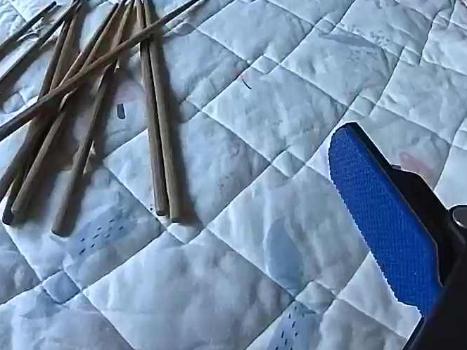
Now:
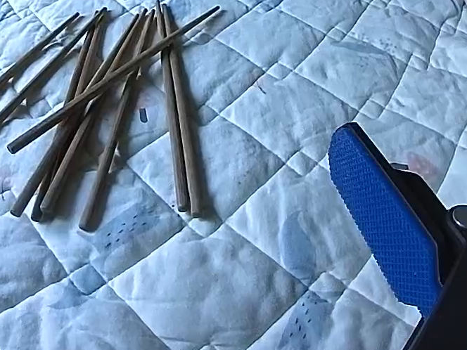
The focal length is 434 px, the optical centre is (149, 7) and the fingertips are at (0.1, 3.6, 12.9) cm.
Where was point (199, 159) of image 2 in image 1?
[179, 159]
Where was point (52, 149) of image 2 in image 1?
[24, 147]
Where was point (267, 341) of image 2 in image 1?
out of view
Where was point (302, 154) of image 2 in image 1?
[288, 154]
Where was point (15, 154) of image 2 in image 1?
out of view
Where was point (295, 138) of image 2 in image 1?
[281, 137]
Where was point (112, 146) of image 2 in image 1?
[87, 144]
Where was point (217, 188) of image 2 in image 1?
[198, 191]
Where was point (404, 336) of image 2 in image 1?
[397, 347]
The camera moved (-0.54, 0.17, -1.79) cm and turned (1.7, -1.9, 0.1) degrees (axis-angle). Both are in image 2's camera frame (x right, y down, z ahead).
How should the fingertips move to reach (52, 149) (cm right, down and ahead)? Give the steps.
Same point in image 1: (24, 147)
Lens distortion: too large to triangulate
Depth ≈ 27.6 cm
Right of the camera ≈ -6.5 cm
Down from the camera ≈ 9.6 cm
Offset = (right, down, depth) - fingertips = (-6.5, 9.6, 27.6) - (0.1, 3.6, 12.9) = (-6.6, 6.0, 14.7) cm
Is that point where the fingertips would close? no
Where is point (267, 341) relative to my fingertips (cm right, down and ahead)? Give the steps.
Same point in image 1: out of view, so can't triangulate
Depth ≈ 15.7 cm
Right of the camera ≈ 5.7 cm
Down from the camera ≈ 16.1 cm
Offset = (right, down, depth) - fingertips = (5.7, 16.1, 15.7) - (0.1, 3.6, 12.9) = (5.6, 12.5, 2.8) cm
Is that point where the fingertips would close? no
